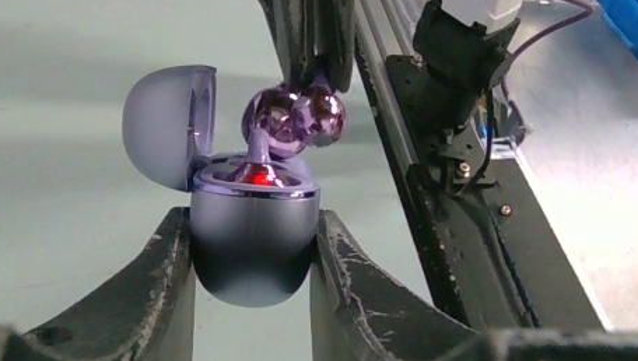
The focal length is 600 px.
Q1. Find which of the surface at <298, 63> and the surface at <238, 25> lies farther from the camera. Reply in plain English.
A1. Probably the surface at <238, 25>.

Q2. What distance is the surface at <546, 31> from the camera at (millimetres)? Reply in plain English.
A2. Approximately 797 mm.

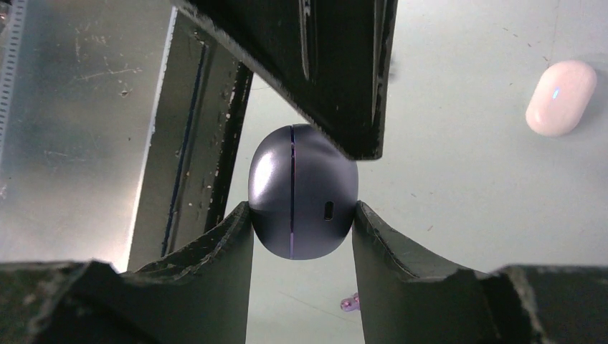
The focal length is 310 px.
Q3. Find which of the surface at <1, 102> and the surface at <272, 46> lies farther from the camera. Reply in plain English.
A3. Probably the surface at <1, 102>.

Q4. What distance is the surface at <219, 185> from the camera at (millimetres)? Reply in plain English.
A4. Approximately 404 mm.

